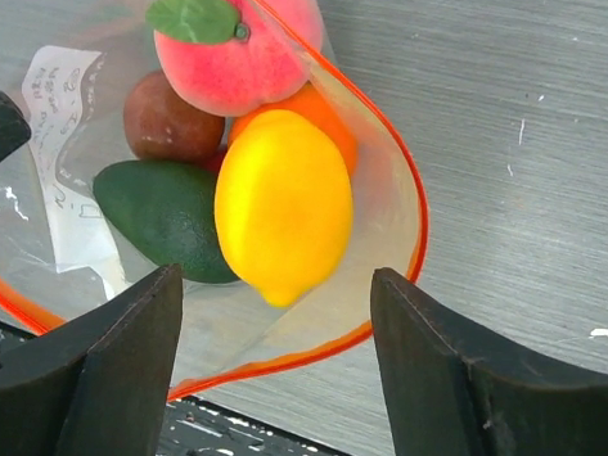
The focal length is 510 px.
Prompt: Robot, how far forward along the gripper's pointing direction is the yellow toy fruit located at x=284, y=192 from your fingertips?
Response: 2.3 inches

